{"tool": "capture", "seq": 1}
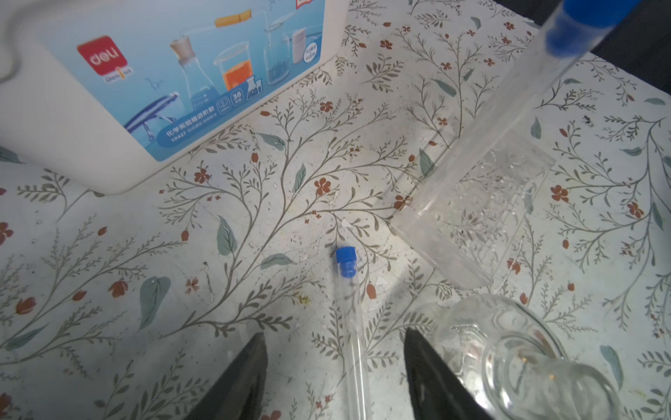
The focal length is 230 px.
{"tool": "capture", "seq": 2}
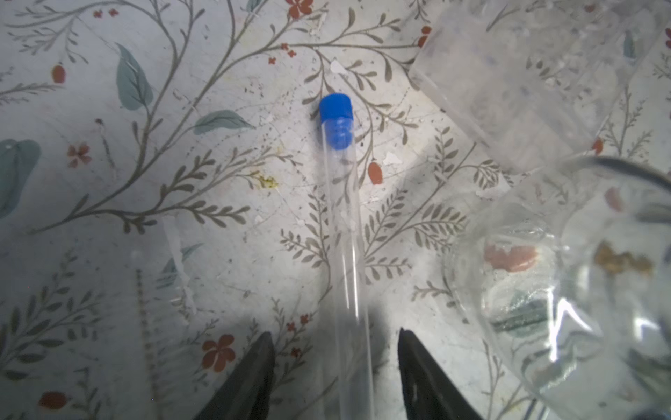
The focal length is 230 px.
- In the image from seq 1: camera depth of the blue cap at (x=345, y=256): 179 mm
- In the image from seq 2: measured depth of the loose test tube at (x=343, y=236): 111 mm
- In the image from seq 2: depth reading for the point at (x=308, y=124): 117 mm
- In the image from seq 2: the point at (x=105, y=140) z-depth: 106 mm
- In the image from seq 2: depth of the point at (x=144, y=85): 111 mm
